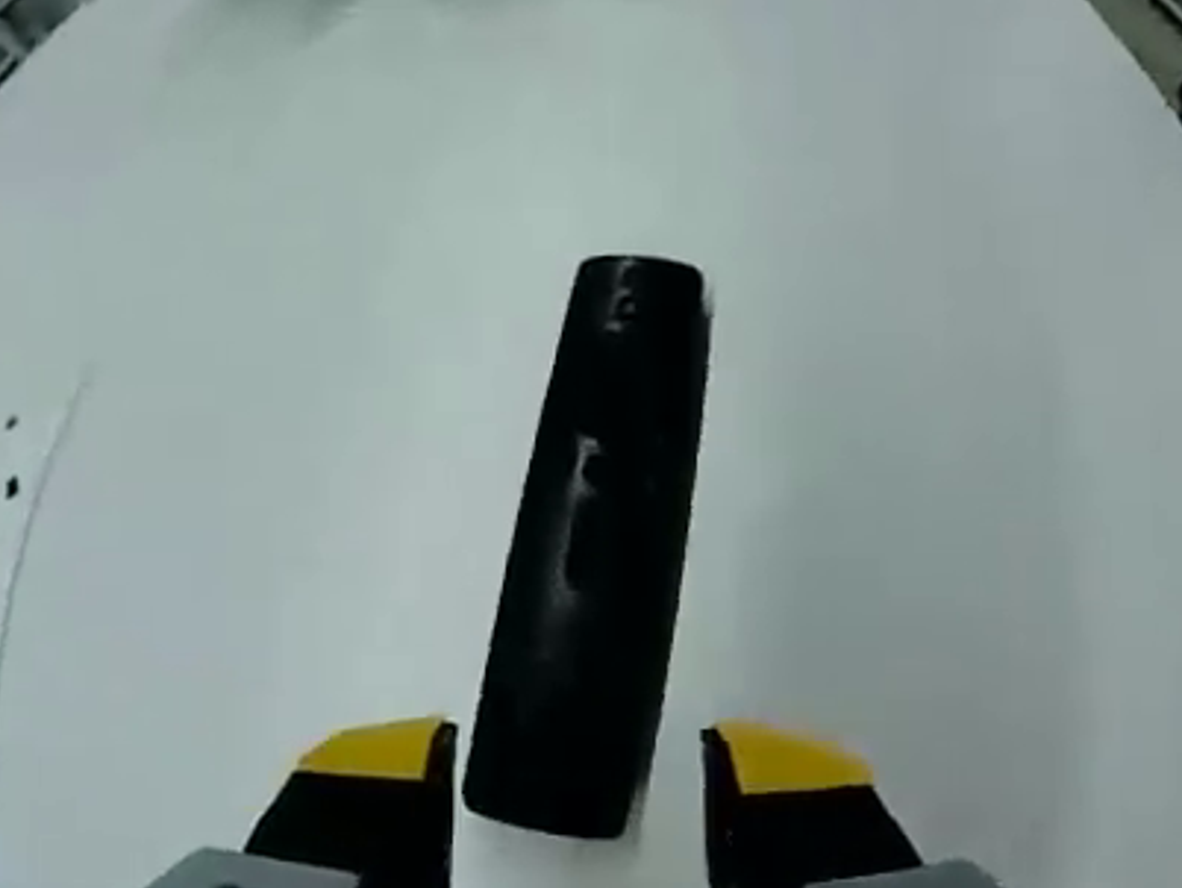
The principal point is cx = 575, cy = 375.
Please provide the camera-relative position of the remote control as an (x, y, z) triple in cm, using the convention x right, y up, z backward. -> (0.2, -3.2, -14.6)
